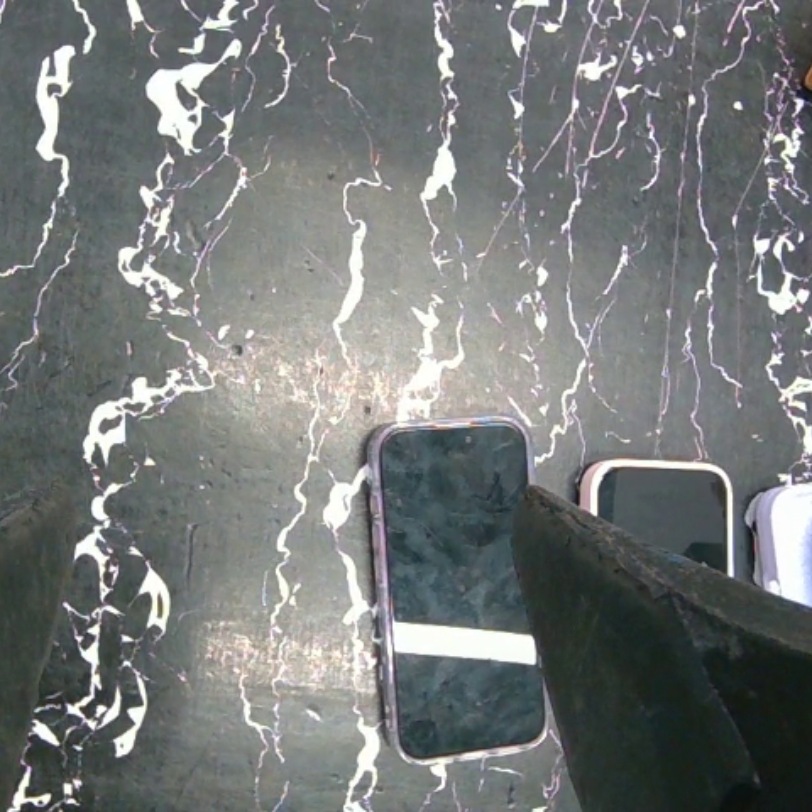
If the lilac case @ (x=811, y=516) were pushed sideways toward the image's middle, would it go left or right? left
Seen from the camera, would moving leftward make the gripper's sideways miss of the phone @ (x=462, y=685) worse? yes
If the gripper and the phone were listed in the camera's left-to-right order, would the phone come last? yes
